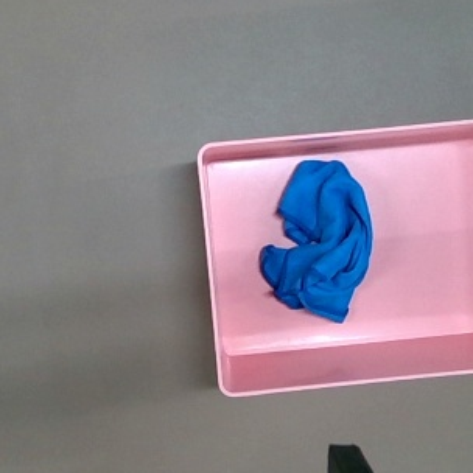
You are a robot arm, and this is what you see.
Input: How long is the blue rag at pixel 316,276 in reality? (Unit: millimeters) Tell me briefly.
Output: Maybe 157 millimetres.
Input: Quick one: is the blue rag at pixel 316,276 under 200 millimetres wide? Reply YES or NO.
Output: YES
Input: the depth at the pink bin at pixel 451,299? (Unit: millimeters) Tell me briefly.
Output: Approximately 664 millimetres.
Input: Taking depth into account, what's the distance between the blue rag at pixel 316,276 and the pink bin at pixel 451,299? (Unit: millimeters) Tell me briefly.
Output: 168 millimetres
